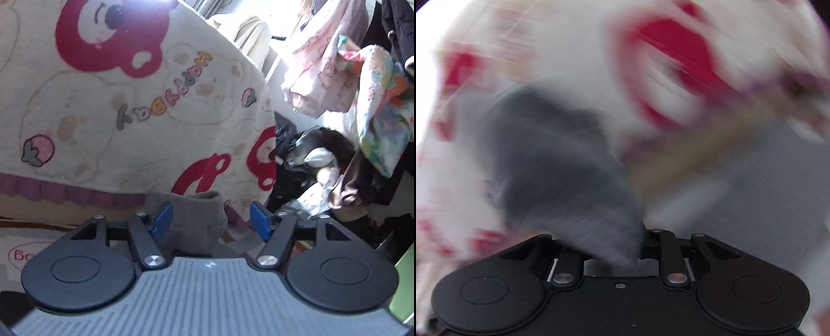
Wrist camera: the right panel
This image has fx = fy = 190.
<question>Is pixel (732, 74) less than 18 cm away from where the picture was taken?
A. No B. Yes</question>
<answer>A</answer>
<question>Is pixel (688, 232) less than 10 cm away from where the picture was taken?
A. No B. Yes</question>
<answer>A</answer>
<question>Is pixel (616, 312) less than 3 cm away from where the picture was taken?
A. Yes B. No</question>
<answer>B</answer>
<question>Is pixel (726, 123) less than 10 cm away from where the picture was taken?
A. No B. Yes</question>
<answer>A</answer>
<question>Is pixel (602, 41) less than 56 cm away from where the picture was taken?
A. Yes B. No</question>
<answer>A</answer>
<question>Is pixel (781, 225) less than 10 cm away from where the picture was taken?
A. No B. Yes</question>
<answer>A</answer>
